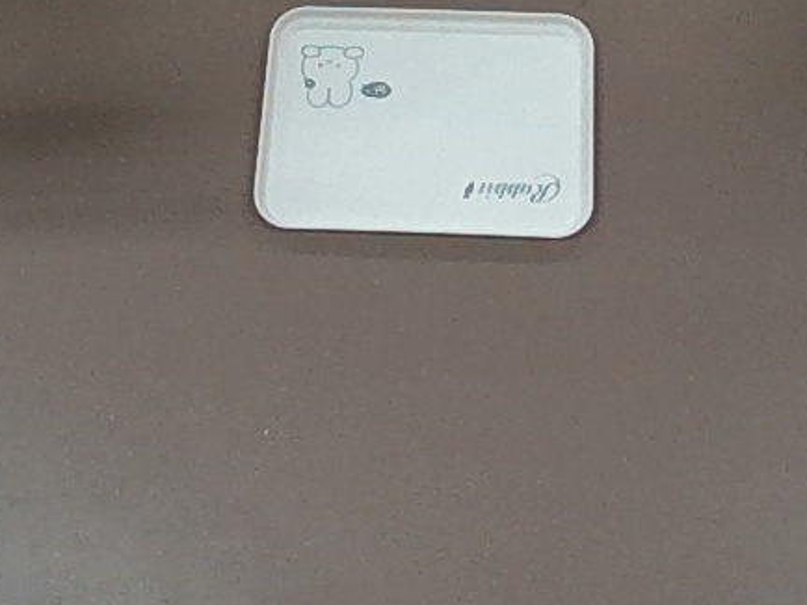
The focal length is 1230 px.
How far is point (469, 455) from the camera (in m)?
1.031
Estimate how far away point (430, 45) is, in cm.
116.2
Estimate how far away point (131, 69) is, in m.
1.168
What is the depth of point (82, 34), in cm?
118.1
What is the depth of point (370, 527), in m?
1.015
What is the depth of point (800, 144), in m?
1.121
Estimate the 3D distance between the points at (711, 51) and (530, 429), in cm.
39.4
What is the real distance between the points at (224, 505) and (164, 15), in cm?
46.3
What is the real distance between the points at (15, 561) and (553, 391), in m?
0.468
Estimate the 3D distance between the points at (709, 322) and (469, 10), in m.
0.367
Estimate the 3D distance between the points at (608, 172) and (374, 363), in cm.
27.3
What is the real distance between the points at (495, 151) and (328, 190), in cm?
15.7
